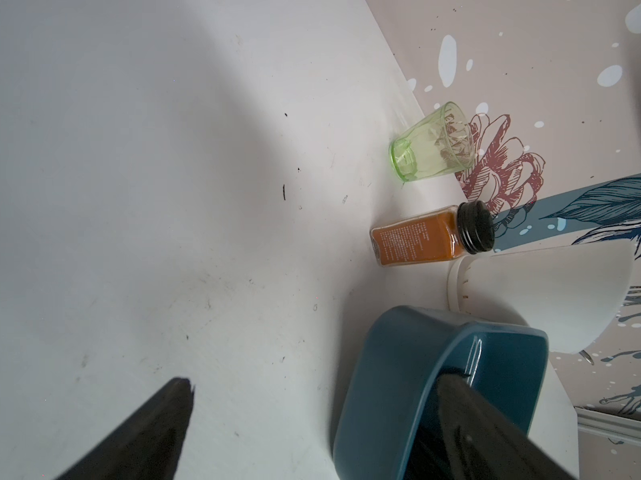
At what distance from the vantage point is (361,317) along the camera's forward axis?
0.272 meters

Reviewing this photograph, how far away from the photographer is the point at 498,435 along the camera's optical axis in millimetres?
69

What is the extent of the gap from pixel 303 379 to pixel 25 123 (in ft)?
0.753

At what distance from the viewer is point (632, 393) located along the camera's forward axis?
672 mm

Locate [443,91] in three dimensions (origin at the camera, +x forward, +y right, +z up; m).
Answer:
(0.446, 0.204, 0.231)

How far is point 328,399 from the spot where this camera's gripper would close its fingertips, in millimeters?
155

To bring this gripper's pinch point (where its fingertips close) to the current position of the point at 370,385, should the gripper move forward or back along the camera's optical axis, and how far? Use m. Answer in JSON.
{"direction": "forward", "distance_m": 0.095}

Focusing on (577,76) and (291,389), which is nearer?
(291,389)

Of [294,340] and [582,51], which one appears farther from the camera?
[582,51]

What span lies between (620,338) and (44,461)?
916 mm

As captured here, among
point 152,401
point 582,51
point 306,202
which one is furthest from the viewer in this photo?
point 582,51

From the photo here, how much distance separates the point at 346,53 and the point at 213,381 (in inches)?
13.98

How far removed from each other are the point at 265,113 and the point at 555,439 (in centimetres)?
82.0

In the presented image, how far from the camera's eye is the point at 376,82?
0.362 metres

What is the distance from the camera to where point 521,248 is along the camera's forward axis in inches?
22.27

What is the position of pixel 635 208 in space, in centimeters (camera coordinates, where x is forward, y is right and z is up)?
(43.7, 50.5, 4.8)

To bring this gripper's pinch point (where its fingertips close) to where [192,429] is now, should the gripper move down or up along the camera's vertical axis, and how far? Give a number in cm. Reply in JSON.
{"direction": "down", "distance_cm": 5.9}

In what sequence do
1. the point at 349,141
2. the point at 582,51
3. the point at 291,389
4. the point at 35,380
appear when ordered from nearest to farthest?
1. the point at 35,380
2. the point at 291,389
3. the point at 349,141
4. the point at 582,51

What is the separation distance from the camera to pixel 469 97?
0.437 m

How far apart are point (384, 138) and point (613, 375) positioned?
2.697ft

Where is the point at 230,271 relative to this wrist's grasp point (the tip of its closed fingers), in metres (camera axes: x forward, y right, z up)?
(0.099, -0.064, 0.028)

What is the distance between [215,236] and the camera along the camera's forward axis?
0.192 m

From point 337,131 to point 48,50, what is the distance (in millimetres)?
227

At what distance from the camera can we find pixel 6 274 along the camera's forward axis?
0.126 meters

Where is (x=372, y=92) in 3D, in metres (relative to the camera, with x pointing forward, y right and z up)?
(0.353, 0.068, 0.183)

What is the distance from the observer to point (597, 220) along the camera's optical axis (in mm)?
472

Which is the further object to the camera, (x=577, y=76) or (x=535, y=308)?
(x=577, y=76)
